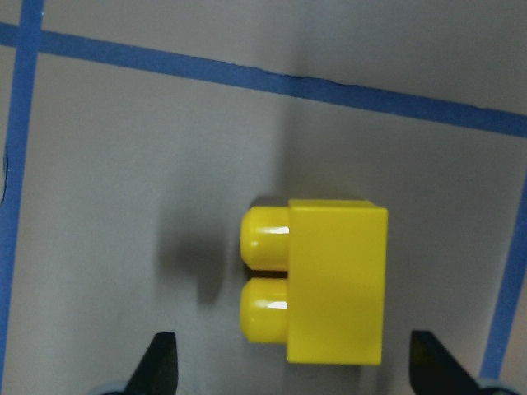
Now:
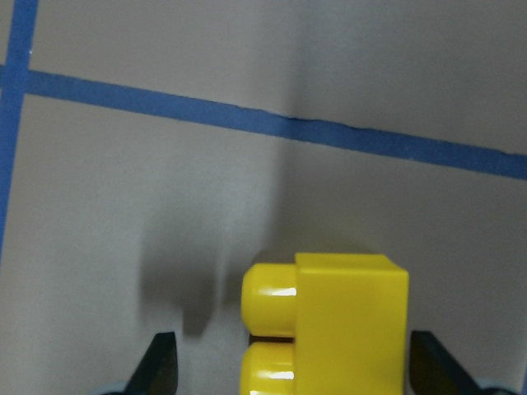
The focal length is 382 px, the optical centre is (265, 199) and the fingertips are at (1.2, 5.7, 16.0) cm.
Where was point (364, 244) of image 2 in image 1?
[351, 192]
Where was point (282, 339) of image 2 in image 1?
[277, 274]
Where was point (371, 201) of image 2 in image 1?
[357, 152]
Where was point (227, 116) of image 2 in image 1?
[225, 73]
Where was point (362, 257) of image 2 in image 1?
[348, 202]
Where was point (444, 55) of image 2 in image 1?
[422, 16]
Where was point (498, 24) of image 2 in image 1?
out of view
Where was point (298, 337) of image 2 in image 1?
[290, 269]
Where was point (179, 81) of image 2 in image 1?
[180, 41]
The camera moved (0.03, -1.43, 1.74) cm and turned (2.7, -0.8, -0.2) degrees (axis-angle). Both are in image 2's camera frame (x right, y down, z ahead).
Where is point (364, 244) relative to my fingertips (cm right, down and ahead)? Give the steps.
In image 1: (351, 192)
Lens distortion: small
Without the rotation = (351, 192) rotated by (-2.7, 0.8, 0.2) degrees = (357, 210)
Shift in y = 210 - 244 = -34 px
Pixels from centre = 210 - 199 = 11 px
Depth = (focal length * move down - pixels from centre * move ahead) / shift = (382 * (-1.43) - 11 * 1.74) / (-34) = (-546.26 - 19.14) / (-34) = -565.4 / (-34) = 16.6 cm
Right of the camera = (x - centre x) * depth / focal length = (364 - 265) * 16.6 / 382 = 4.3 cm
Down from the camera = (y - centre y) * depth / focal length = (244 - 199) * 16.6 / 382 = 2.0 cm
From the fingertips = (right, down, depth) - fingertips = (4.3, 2.0, 16.6) - (1.2, 5.7, 16.0) = (3.1, -3.7, 0.6) cm
Between the fingers? no
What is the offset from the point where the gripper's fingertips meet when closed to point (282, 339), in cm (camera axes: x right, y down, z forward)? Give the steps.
In image 1: (277, 274)
Lens distortion: small
Without the rotation = (277, 274) rotated by (-2.7, 0.8, 0.2) degrees = (282, 293)
Shift in y = 293 - 339 = -46 px
Pixels from centre = 293 - 199 = 94 px
Depth = (focal length * move down - pixels from centre * move ahead) / shift = (382 * (-1.43) - 94 * 1.74) / (-46) = (-546.26 - 163.56) / (-46) = -709.82 / (-46) = 15.4 cm
Right of the camera = (x - centre x) * depth / focal length = (282 - 265) * 15.4 / 382 = 0.7 cm
Down from the camera = (y - centre y) * depth / focal length = (339 - 199) * 15.4 / 382 = 5.6 cm
From the fingertips = (right, down, depth) - fingertips = (0.7, 5.6, 15.4) - (1.2, 5.7, 16.0) = (-0.5, -0.1, -0.6) cm
Between the fingers? yes
